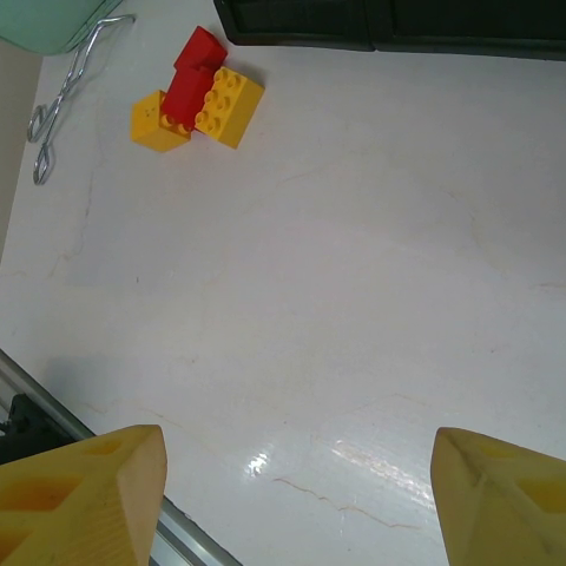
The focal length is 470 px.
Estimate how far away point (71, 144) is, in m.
0.513
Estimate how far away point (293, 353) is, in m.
0.289
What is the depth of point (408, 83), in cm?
25.9
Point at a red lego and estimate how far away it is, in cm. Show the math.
Pixel: (191, 83)
Opposite edges: (174, 122), (198, 68)
Span in pixels = √((198 - 174)² + (122 - 68)²) = 59 px
True span ≈ 4.2 cm
Depth = focal length × true span / span in pixels = 470 × 4.2 / 59 = 33.5 cm
